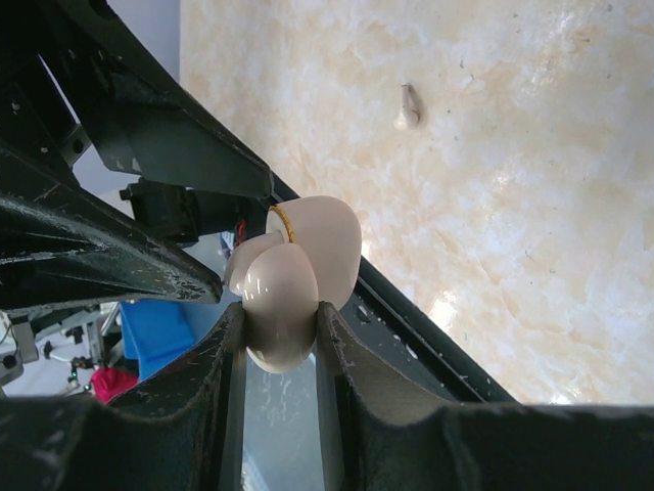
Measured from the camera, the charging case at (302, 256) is 13.0 centimetres away.
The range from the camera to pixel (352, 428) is 7.0 centimetres.
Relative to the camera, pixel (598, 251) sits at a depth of 24.3 centimetres.
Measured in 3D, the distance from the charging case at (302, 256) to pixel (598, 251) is 18.8 centimetres.
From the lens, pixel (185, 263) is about 12.4 centimetres away.
